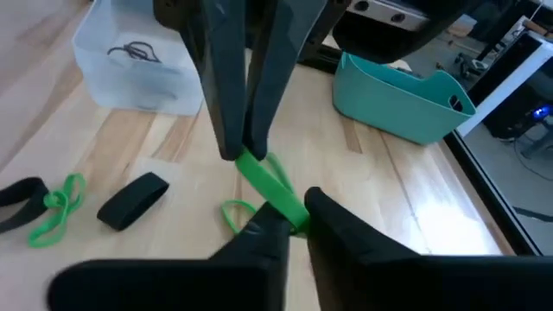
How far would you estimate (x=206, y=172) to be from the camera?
10.90 inches

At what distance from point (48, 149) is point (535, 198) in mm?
2846

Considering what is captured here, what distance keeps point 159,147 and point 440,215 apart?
335mm

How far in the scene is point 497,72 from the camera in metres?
1.425

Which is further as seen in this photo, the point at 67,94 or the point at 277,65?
the point at 67,94

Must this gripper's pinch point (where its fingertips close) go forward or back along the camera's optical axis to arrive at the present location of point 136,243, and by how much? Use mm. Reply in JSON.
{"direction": "forward", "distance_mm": 102}

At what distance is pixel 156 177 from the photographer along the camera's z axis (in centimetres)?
23.8

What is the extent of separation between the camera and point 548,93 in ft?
7.700

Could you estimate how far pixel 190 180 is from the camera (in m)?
0.265

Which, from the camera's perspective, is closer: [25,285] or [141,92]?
[25,285]

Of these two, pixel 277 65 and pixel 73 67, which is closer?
pixel 277 65

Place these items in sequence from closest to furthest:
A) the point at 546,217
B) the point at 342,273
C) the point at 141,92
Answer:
the point at 342,273 < the point at 141,92 < the point at 546,217

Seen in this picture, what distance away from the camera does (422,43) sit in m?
0.139

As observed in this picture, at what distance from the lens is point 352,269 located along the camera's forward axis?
0.211 feet

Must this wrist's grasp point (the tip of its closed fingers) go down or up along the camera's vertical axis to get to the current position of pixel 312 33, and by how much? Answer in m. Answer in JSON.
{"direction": "up", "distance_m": 0.070}

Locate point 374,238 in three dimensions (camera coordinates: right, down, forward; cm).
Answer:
(2.4, 2.0, 6.7)

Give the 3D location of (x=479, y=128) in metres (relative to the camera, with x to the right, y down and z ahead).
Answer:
(1.949, -0.231, 2.651)

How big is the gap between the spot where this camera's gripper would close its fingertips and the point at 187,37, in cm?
8.2

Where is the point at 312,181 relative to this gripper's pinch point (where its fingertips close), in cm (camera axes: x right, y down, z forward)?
(3.1, 1.4, 20.4)

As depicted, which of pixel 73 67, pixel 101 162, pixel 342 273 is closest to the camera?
pixel 342 273

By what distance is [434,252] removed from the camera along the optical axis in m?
0.300

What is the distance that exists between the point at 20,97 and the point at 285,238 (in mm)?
320

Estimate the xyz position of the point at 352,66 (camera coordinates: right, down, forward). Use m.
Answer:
(0.106, -0.119, 0.387)

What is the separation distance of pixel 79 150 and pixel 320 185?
23.7cm

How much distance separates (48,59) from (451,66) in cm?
408.7

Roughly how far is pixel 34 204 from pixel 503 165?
291.8cm

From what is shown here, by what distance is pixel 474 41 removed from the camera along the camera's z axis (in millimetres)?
4382
